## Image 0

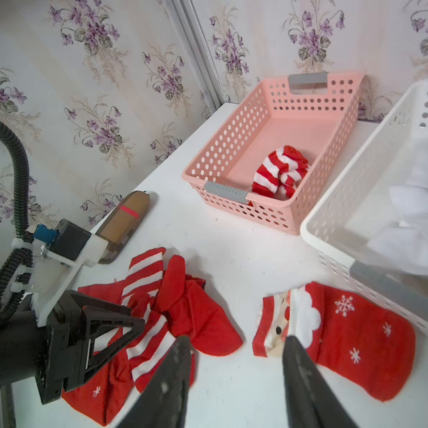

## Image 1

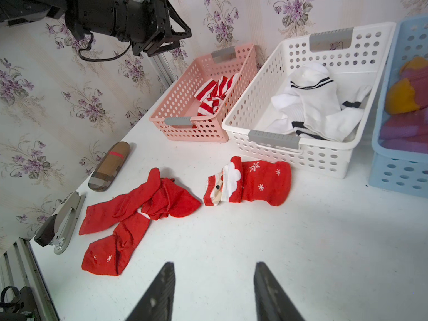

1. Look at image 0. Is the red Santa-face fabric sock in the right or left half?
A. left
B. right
B.
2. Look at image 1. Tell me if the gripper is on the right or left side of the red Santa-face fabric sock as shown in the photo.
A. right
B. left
A.
